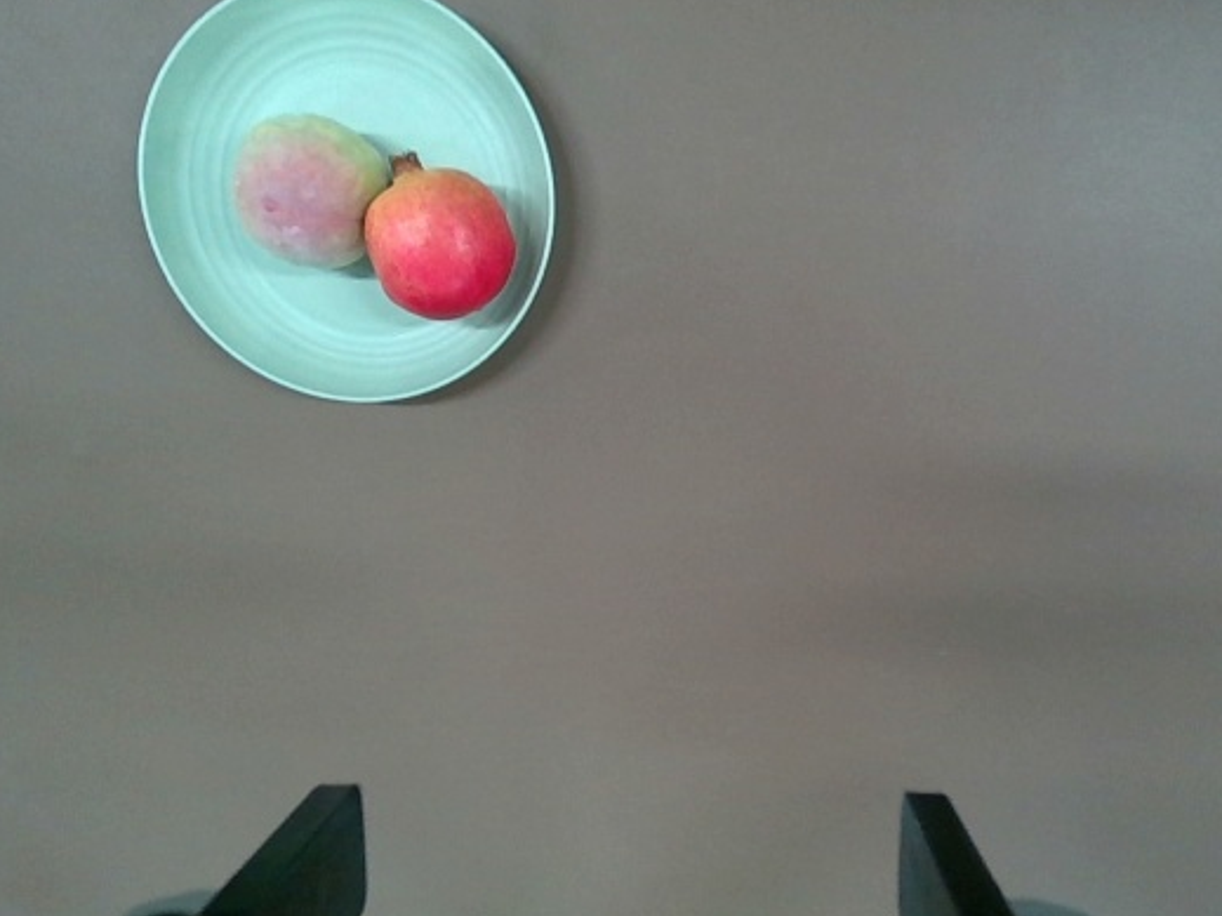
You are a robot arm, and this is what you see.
**If you resized a life-size image of the mint green plate near <352, 48> to match the actual dimensions of the round red apple-like fruit near <441, 239>, would you be shrinking it?**
yes

**Moving the mint green plate near <352, 48> away from the photo's centre by pulling: which side is the puller on, right or left?**
left

**Would the gripper need to open wider for the round red apple-like fruit near <441, 239> than for the mint green plate near <352, 48>?**
no

